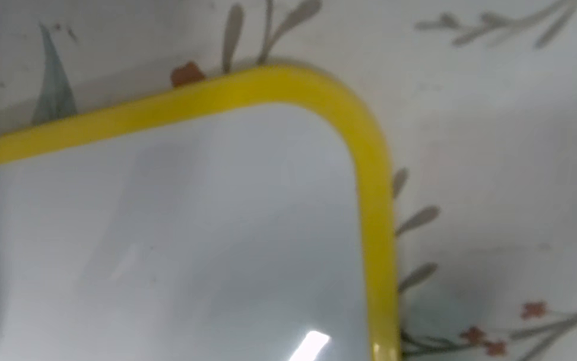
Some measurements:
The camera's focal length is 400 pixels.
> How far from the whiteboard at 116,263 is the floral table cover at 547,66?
3.5 inches
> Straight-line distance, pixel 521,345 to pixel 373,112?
2.2 inches
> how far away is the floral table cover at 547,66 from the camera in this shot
3.1 inches
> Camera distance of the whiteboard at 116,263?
3.6 inches
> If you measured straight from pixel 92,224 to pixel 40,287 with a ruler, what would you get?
1.1 inches
